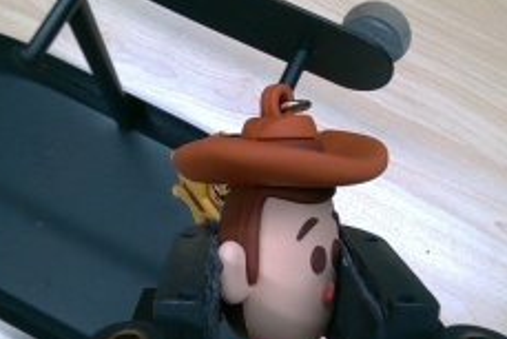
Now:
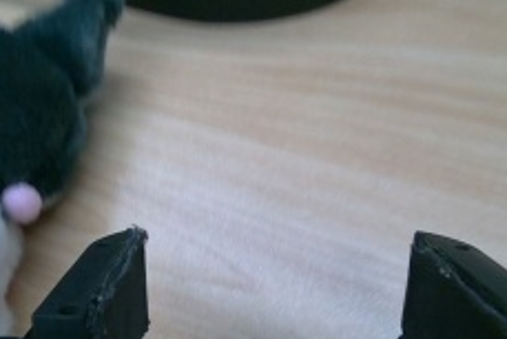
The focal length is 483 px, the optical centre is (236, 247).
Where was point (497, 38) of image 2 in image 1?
out of view
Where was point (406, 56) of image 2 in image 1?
out of view
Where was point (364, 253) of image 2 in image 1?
out of view
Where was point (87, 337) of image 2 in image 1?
on the gripper
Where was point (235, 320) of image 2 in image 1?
out of view
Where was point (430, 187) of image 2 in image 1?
out of view
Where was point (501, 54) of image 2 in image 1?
out of view
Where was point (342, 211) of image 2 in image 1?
out of view
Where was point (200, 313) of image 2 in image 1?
out of view
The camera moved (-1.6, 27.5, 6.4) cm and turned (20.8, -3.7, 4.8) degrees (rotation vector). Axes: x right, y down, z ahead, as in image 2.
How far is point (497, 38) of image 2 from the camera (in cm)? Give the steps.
In image 1: out of view, so can't triangulate
Depth by eye ≈ 17.7 cm
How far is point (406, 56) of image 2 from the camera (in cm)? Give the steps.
In image 1: out of view, so can't triangulate
Depth by eye ≈ 17.6 cm
